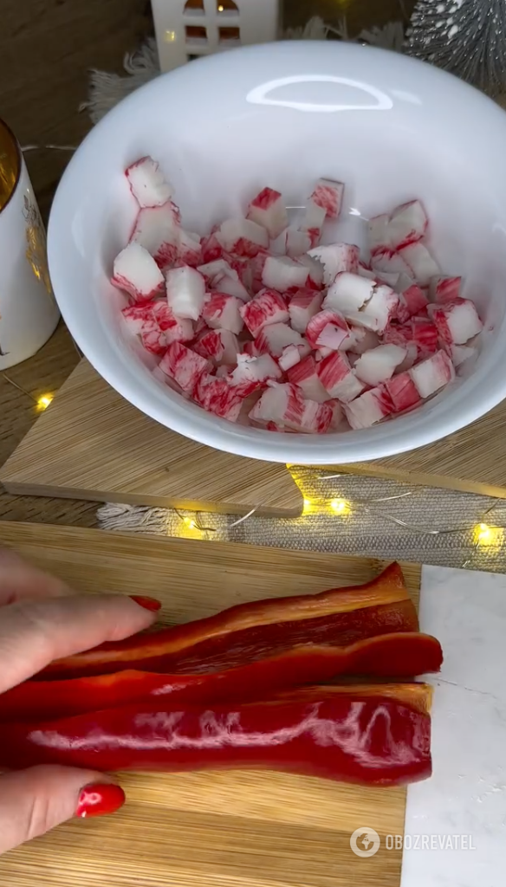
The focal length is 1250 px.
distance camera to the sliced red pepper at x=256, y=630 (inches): 14.4
